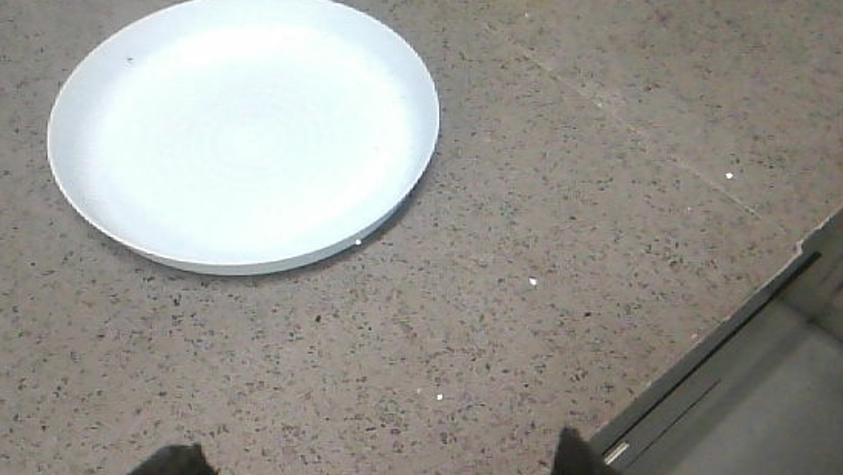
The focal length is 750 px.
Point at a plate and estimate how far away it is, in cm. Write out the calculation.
Pixel: (238, 134)
Endpoints: (48, 135), (436, 135)
Size in pixels = 436 - 48 = 388 px
Real size ≈ 18.3 cm
Distance from the camera = focal length · real size / size in pixels = 750 · 18.3 / 388 = 35.4 cm
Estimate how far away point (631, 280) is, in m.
0.334
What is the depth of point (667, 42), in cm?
42.1
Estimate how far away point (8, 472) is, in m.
0.286
